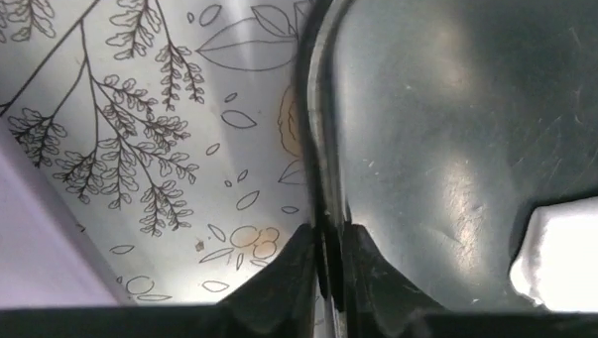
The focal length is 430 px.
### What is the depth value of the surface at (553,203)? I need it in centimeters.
17.9

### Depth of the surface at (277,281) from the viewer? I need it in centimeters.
9.0

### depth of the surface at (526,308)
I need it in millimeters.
209

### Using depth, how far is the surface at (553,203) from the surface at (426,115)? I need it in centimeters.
8.9

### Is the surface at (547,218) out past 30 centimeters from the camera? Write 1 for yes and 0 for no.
0

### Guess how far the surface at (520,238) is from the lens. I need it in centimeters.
18.4

